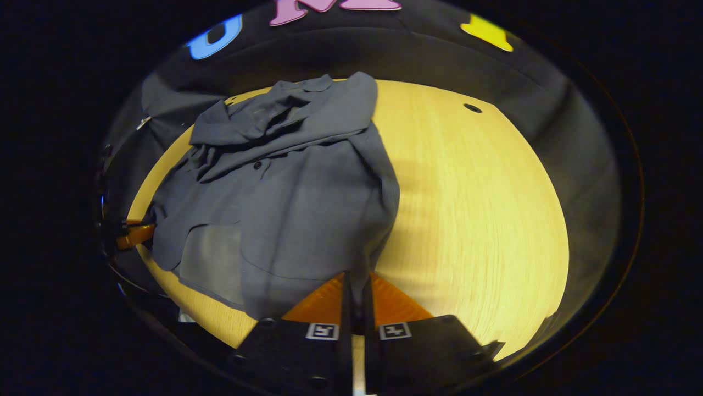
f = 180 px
Prompt: Is the camera more than 200 millimeters away from pixel (x=348, y=243)?
Response: No

Prompt: Give me the depth of the table at (x=473, y=208).
Response: 160 millimeters

Prompt: What distance separates pixel (x=436, y=140) from the camera?
Response: 230 millimeters

Prompt: Now find how far the table at (x=473, y=208) is from pixel (x=358, y=107).
Response: 233 millimeters

Prompt: Does the camera see pixel (x=239, y=154) at a greater distance than pixel (x=408, y=280)?
Response: Yes

Prompt: How far is pixel (x=328, y=83) located from pixel (x=408, y=280)?
Response: 579 millimeters

Prompt: what is distance between pixel (x=348, y=243) and pixel (x=436, y=140)
Response: 214 millimeters

Prompt: Estimate the distance from the camera to pixel (x=328, y=83).
Response: 422 millimeters

